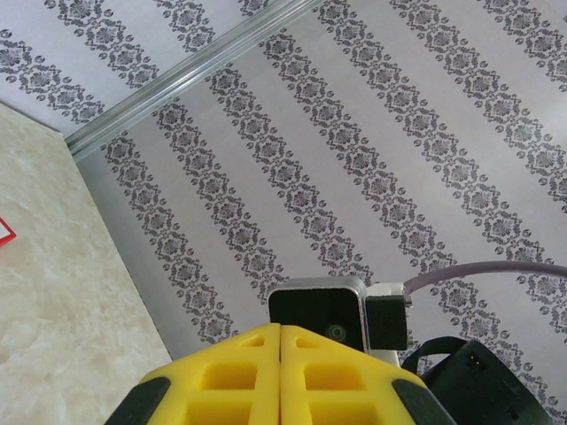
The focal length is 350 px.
1. Roughly how far is the surface at (427, 42) from the surface at (400, 186) in the actual scene in m? A rough figure will do. Leave out the unit.
0.30
2. If you stretched a string from the surface at (127, 219) straight to the surface at (317, 150), how long would it be in m? A rough figure will do. Leave out the unit.
0.41
3. Camera distance of the surface at (127, 219) in m? A rough figure will do. Leave out the unit.
0.71
4. Depth reading at the surface at (209, 112) in m? A rough figure will do. Leave out the unit.
0.72
5. So how far is the surface at (209, 112) from the surface at (445, 30) in m? A rough figure will do. Leave out the unit.
0.50
